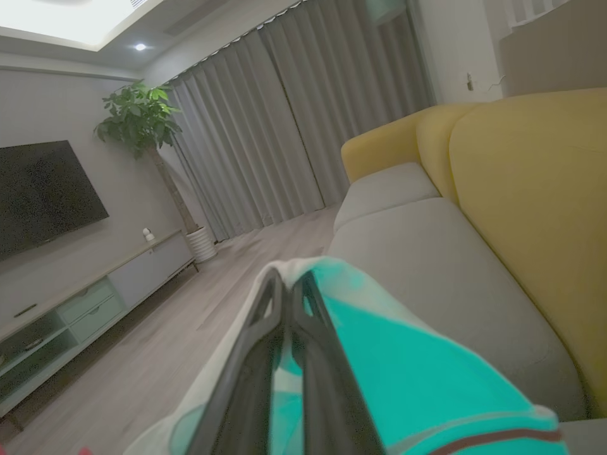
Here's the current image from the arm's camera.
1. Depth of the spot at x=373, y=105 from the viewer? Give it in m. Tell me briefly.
It's about 3.51 m away.
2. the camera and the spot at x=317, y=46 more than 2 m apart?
Yep.
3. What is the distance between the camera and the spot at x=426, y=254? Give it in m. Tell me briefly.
0.96 m from the camera.
